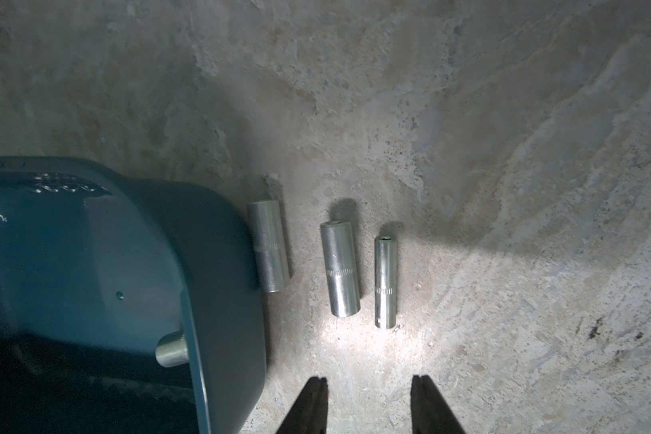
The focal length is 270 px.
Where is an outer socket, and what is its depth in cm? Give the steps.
Pixel: (338, 244)
Endpoints: (335, 220), (347, 316)
Size in the image = sqrt((347 - 335)**2 + (316 - 220)**2) = 97 px
Physical size ~ 4.8 cm
Distance = focal length * physical size / size in the image = 270 * 4.8 / 97 = 13.4 cm
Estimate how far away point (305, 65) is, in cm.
13.4
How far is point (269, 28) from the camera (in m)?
0.13
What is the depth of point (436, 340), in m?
0.15
